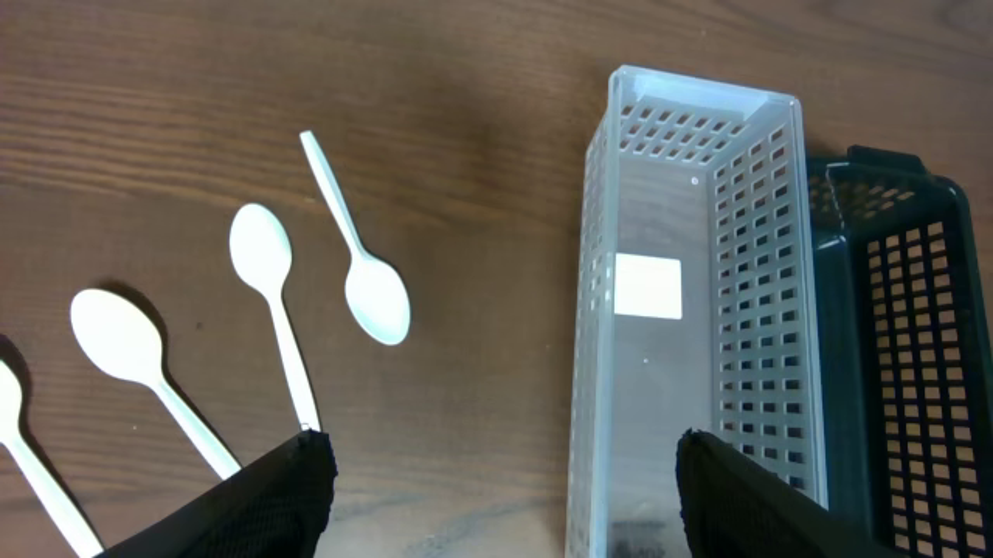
the white spoon near column 64, row 512 L-R distance from jaws (cm)	left 25.0
the basket near column 905, row 335 left or right of hand	right
the white container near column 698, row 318 fingertip range (cm)	31.6
the basket near column 905, row 335 distance from lens (cm)	35.2
fingers to the white spoon near column 64, row 512 forward along the gripper's pointing direction (cm)	12.7
